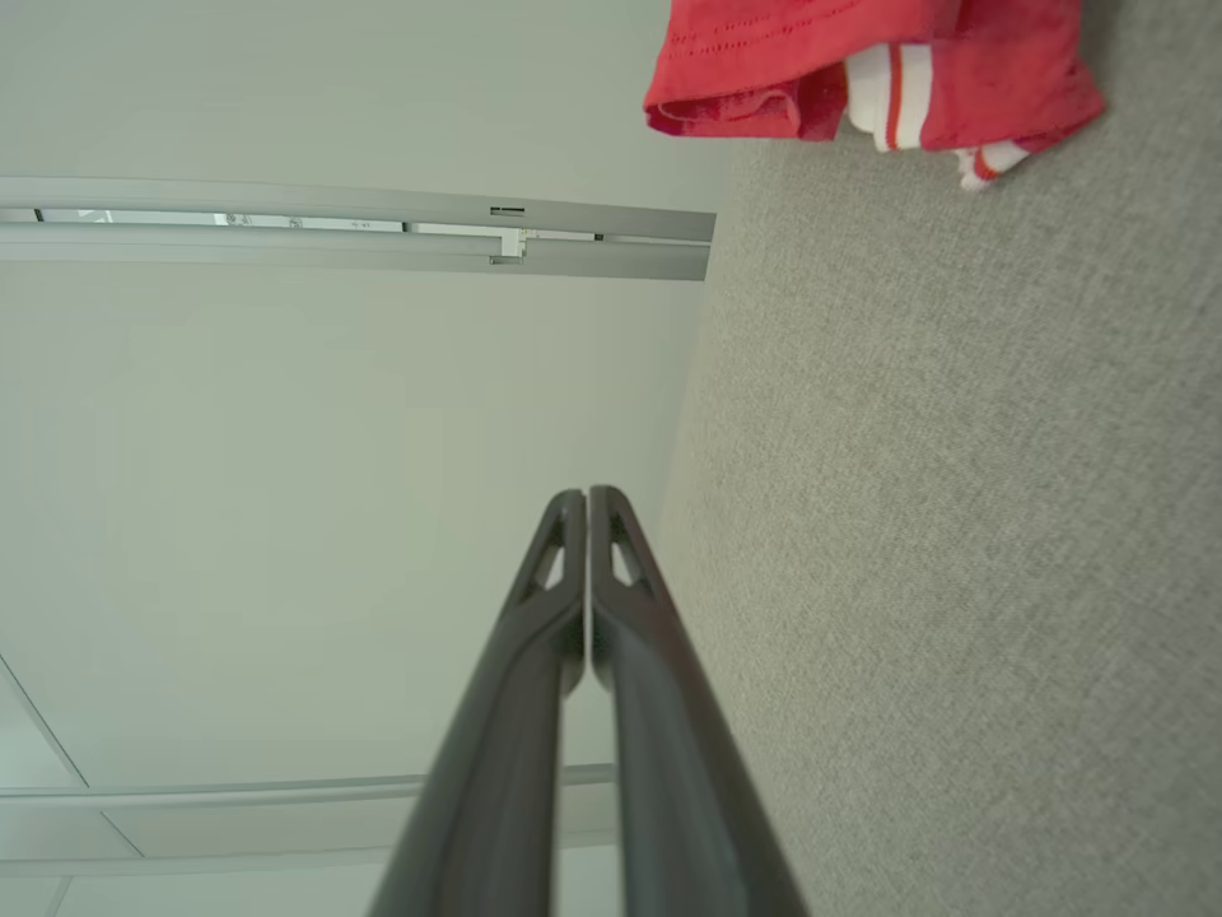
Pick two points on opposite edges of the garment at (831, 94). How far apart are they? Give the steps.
Real span ≈ 12.5 cm
Edge pixels: (647, 94), (1099, 94)
Apparent span = 1099 − 647 = 452 px
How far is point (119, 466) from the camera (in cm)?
71.4
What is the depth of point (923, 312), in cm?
18.3
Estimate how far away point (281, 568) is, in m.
0.825
